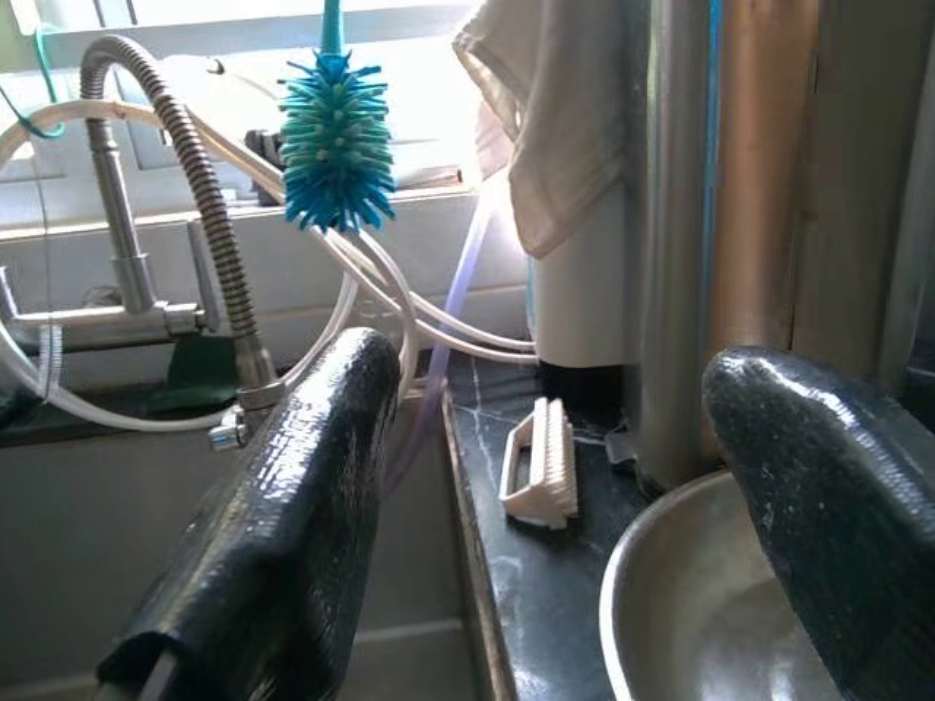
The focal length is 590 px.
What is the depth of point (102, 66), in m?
0.342
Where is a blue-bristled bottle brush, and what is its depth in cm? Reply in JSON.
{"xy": [336, 135], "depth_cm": 28.6}
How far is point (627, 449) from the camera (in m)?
0.292
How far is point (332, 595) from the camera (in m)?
0.064
